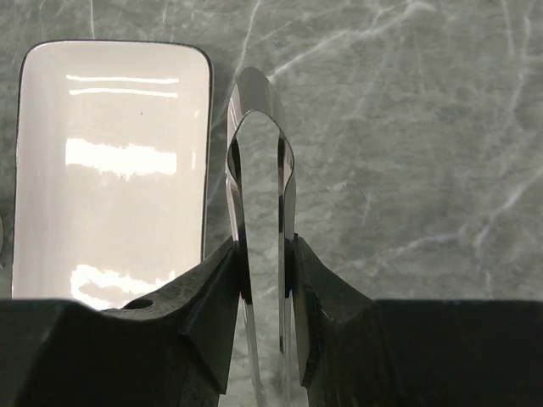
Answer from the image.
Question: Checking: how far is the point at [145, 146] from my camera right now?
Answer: roughly 10.8 inches

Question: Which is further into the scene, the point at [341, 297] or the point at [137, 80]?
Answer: the point at [137, 80]

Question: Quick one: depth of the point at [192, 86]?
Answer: roughly 10.4 inches

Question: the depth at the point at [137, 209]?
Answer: roughly 10.9 inches

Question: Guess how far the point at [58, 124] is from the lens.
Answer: roughly 10.8 inches

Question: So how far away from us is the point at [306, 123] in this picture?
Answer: roughly 10.9 inches

